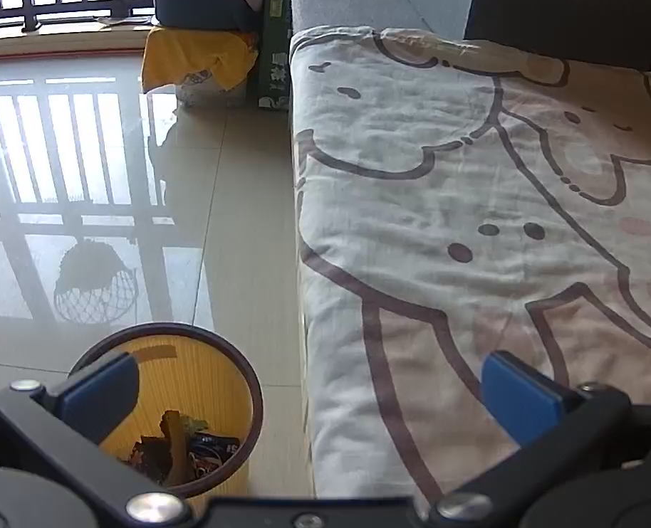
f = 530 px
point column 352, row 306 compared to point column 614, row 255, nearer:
Point column 352, row 306
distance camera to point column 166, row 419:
72.1 cm
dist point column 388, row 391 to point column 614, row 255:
25.7 cm
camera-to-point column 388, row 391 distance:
29.7 cm
